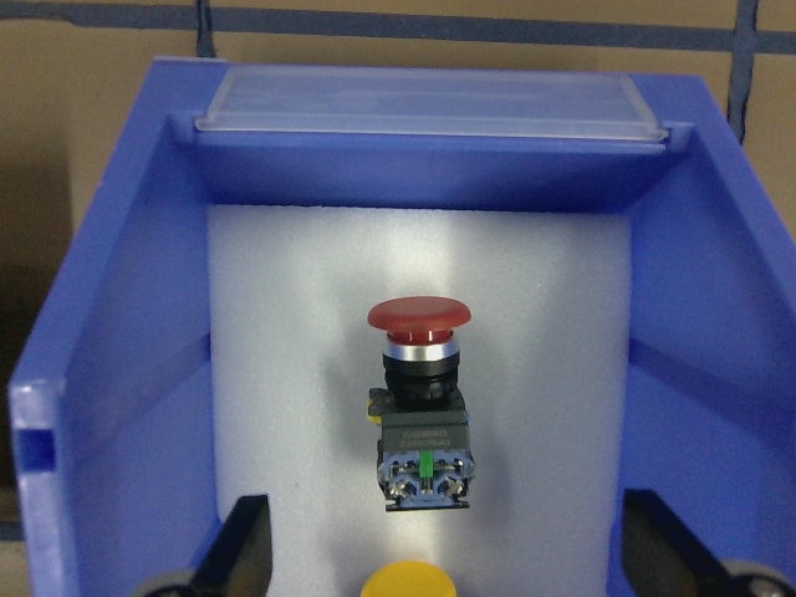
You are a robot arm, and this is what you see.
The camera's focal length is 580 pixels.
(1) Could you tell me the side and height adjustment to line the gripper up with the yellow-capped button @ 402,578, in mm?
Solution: left by 11 mm / down by 67 mm
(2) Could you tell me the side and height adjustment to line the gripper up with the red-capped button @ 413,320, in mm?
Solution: left by 7 mm / up by 44 mm
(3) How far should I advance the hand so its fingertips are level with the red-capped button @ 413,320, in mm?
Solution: 52 mm
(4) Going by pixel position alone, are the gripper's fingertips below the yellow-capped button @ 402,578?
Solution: no
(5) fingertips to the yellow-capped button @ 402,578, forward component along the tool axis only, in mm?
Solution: 73 mm
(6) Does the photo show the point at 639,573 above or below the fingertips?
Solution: below
